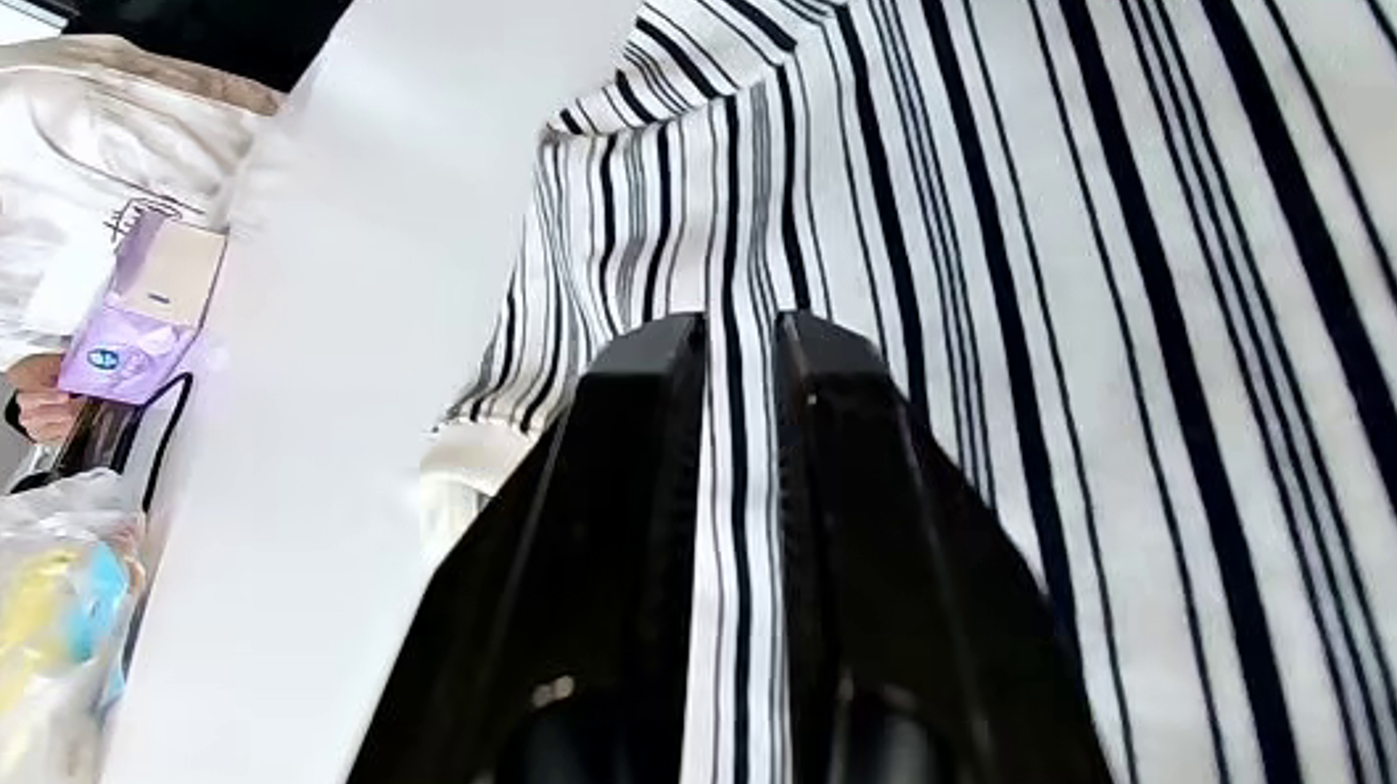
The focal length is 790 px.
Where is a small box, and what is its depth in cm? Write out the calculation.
Position in the image: (138, 333)
Endpoints: (104, 397), (191, 225)
Size in pixels = sqrt((191 - 104)^2 + (397 - 225)^2) = 193 px
Real size: about 15.4 cm
Distance = focal length * real size / size in pixels = 790 * 15.4 / 193 = 63.0 cm
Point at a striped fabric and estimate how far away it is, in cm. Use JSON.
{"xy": [1189, 151], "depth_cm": 11.7}
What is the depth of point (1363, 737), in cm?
8.2
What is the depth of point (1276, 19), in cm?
11.4
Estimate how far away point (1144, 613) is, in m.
0.101
